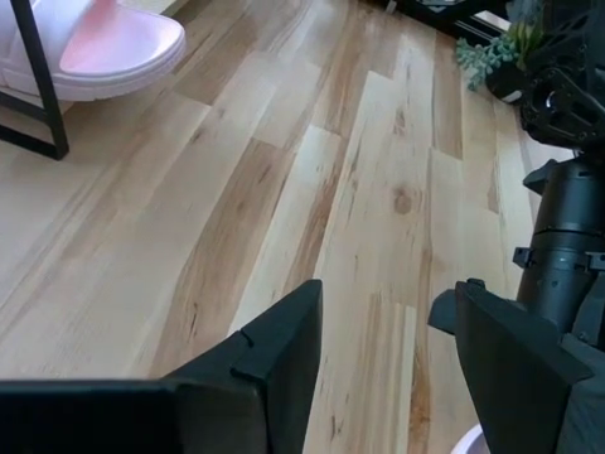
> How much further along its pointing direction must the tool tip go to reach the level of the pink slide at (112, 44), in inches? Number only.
8.3
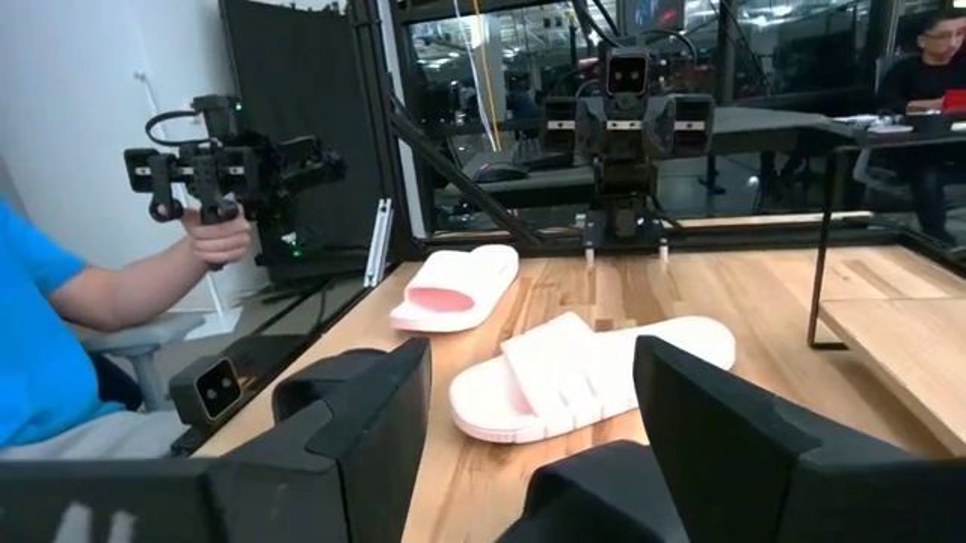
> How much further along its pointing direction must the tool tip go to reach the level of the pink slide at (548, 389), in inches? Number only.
8.2
